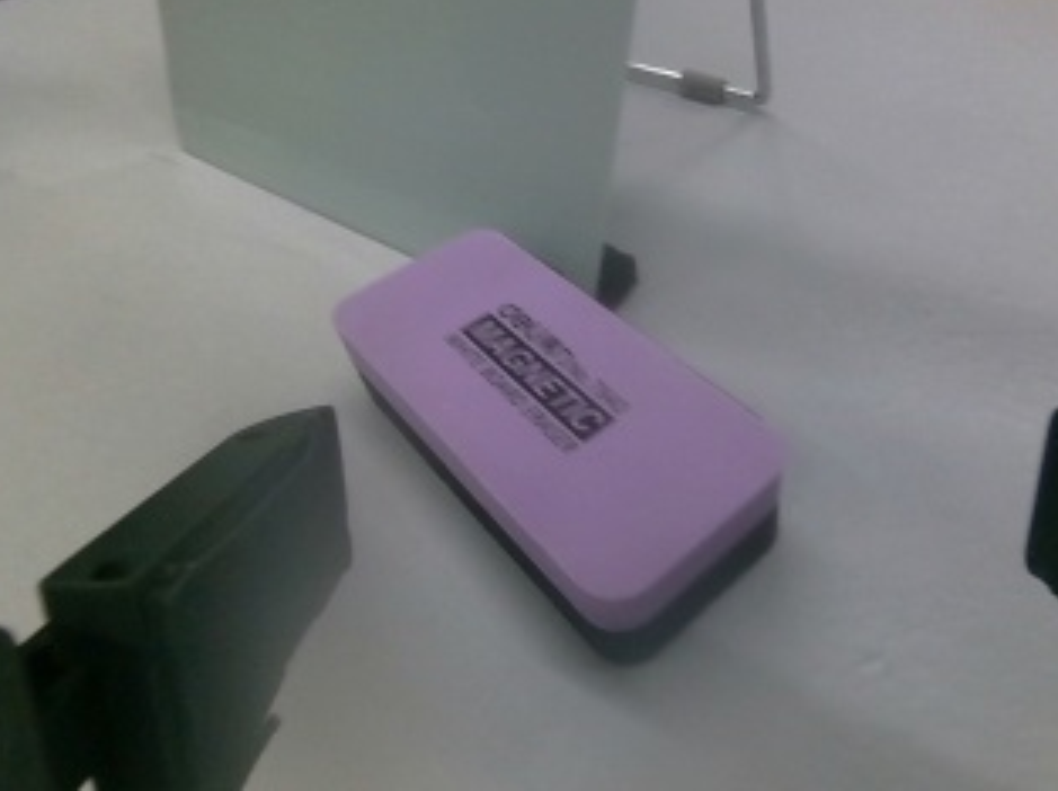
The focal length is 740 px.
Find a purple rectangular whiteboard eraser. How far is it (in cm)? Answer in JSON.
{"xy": [599, 454], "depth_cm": 14.4}
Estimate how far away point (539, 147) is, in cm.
19.4
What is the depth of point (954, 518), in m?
0.16
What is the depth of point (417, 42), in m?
0.20
